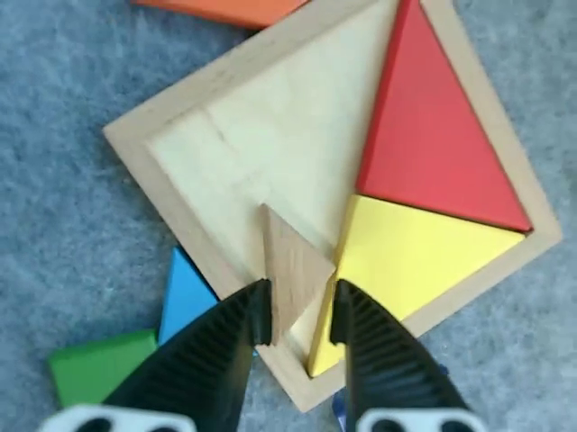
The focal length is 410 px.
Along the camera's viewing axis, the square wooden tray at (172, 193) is 133 mm out.
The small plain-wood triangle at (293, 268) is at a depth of 139 mm.
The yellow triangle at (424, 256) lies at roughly 152 mm from the camera.
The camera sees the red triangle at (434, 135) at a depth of 145 mm.
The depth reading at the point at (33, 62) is 127 mm.
